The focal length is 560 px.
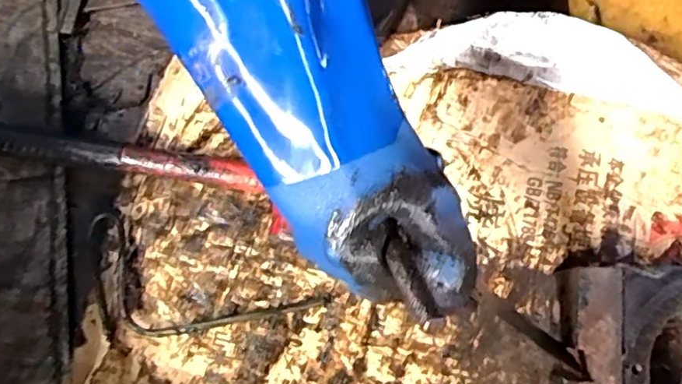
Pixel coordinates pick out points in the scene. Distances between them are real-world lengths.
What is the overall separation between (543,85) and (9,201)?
0.51m

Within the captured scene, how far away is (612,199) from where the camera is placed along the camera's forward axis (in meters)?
0.48

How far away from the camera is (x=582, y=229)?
486 millimetres

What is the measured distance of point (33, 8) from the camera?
0.58 meters

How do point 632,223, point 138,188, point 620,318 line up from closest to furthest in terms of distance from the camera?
point 620,318 → point 632,223 → point 138,188

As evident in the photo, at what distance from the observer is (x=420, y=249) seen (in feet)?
0.91

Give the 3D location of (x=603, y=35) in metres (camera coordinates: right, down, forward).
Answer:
(0.237, -0.141, 0.500)

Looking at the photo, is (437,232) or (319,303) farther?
(319,303)

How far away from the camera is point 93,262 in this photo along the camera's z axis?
0.52 m

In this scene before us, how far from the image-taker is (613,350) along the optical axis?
0.40 m

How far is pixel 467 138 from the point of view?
0.51 m

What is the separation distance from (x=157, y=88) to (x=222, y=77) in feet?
0.98

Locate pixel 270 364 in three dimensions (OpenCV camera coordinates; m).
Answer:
(-0.061, 0.149, 0.488)

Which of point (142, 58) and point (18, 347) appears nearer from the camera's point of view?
point (18, 347)

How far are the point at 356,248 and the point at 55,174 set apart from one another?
0.39m

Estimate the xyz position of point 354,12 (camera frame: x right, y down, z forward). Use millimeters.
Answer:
(6, -81, 256)

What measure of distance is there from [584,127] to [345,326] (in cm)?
28.0

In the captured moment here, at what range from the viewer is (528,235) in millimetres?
497

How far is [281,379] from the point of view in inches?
19.13

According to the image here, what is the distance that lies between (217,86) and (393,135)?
8.6cm

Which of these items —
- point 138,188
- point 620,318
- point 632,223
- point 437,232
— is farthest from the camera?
point 138,188

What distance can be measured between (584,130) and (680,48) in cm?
12.8

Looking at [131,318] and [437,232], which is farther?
[131,318]
